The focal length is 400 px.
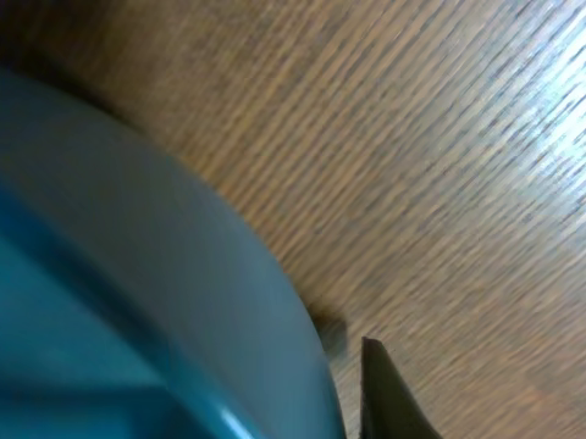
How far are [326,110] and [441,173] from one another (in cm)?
2.9

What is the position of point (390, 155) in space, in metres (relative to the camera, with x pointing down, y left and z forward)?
(-0.014, -0.021, 0.086)

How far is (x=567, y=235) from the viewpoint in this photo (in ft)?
0.30

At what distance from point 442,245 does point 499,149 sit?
25 mm

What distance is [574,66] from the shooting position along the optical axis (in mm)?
77

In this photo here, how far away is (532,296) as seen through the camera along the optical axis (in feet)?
0.32

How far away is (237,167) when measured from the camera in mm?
89

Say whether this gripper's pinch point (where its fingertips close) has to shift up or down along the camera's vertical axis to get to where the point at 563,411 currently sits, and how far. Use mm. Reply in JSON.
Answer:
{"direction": "down", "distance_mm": 22}

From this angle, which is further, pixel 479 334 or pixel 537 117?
pixel 479 334

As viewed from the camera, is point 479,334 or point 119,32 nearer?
point 119,32

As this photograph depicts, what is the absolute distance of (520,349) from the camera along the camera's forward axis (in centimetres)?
10.3

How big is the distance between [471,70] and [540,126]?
20 mm

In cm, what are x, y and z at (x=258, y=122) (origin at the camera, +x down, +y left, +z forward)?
(-2.1, 0.7, 8.5)

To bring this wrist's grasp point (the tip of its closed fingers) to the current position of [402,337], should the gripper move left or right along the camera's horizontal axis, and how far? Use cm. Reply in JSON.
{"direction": "right", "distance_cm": 2.3}

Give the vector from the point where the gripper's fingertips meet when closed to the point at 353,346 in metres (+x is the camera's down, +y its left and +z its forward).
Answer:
(0.000, -0.010, 0.011)

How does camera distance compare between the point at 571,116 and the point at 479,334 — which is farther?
the point at 479,334

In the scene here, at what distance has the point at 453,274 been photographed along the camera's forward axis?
9.6cm

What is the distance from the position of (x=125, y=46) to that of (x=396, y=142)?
0.06 meters

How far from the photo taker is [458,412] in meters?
0.11

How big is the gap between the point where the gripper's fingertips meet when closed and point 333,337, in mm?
11

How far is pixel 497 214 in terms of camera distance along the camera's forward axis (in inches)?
3.52

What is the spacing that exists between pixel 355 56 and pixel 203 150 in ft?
0.12

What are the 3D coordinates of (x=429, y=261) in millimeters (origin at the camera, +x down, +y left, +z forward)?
(10, -33, 95)

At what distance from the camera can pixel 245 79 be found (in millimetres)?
82
